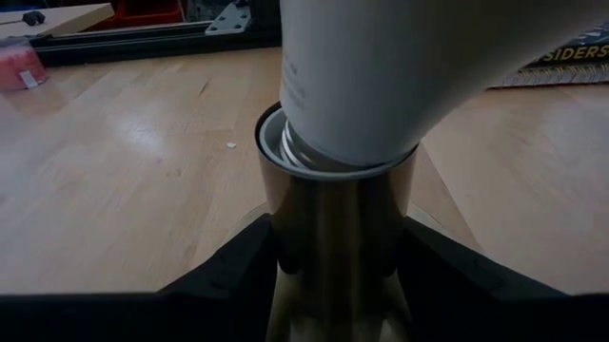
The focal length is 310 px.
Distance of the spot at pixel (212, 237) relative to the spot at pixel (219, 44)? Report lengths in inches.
approximately 11.0 inches
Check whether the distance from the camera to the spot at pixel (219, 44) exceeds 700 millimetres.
nope
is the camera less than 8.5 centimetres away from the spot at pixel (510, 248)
nope
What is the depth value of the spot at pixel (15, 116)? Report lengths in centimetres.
approximately 26.8 centimetres
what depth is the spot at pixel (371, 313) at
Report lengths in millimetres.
approximately 97 millimetres
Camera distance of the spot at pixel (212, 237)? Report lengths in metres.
approximately 0.151 metres
